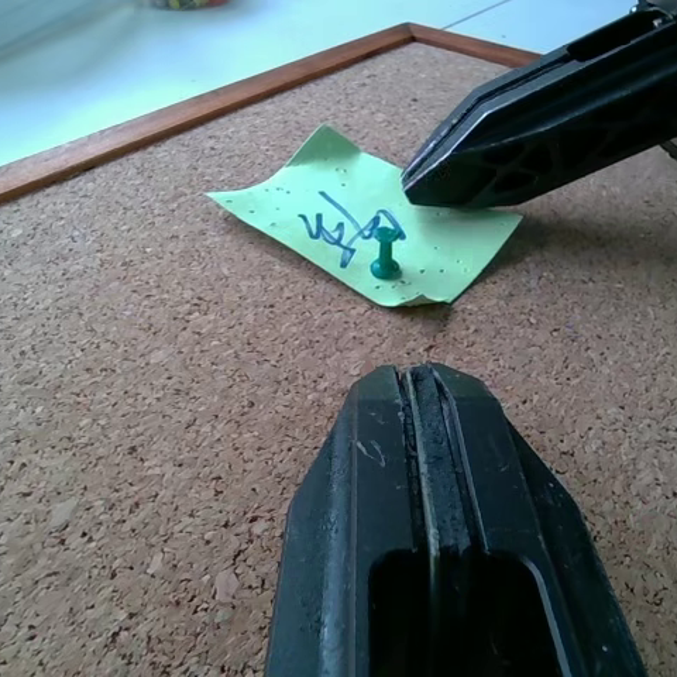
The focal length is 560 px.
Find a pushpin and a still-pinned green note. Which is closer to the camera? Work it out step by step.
Pushpin: at (385, 268), depth ≈ 14.5 cm
Still-pinned green note: at (326, 200), depth ≈ 17.2 cm
Depths: 14.5 < 17.2
Closer: pushpin
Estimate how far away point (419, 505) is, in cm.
6.4
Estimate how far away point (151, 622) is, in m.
0.084
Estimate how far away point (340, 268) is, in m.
0.148
